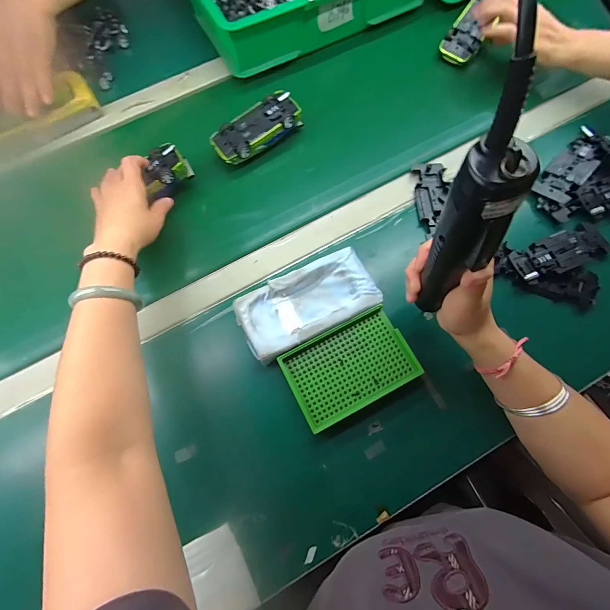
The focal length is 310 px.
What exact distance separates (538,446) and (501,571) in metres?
0.163

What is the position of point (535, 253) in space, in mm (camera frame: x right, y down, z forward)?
(283, -63, 386)

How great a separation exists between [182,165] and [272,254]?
0.165 meters

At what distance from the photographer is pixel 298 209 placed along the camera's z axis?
0.459 metres

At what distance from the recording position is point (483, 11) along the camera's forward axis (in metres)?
0.467

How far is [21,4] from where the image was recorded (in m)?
0.393

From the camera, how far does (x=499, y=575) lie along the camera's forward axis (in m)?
0.203

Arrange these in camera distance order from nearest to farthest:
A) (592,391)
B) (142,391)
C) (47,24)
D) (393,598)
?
(393,598)
(142,391)
(47,24)
(592,391)

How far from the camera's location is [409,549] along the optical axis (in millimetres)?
234

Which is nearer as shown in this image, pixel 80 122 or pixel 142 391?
pixel 142 391

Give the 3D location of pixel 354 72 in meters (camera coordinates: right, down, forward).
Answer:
(0.082, -0.389, 0.526)

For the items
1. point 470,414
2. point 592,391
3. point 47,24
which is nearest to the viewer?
point 470,414

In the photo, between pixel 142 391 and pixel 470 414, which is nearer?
pixel 142 391

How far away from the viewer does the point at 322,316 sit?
0.369 metres

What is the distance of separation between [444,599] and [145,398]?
0.888 ft

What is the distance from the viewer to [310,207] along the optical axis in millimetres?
456

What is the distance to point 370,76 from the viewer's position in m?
0.523

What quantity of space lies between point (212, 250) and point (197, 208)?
0.062m

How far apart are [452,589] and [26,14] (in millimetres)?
740

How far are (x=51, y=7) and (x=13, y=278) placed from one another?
1.692ft

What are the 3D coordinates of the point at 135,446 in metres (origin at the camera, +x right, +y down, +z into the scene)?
(-0.134, 0.112, 0.247)

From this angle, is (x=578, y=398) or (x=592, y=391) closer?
(x=578, y=398)

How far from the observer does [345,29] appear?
1.691 ft
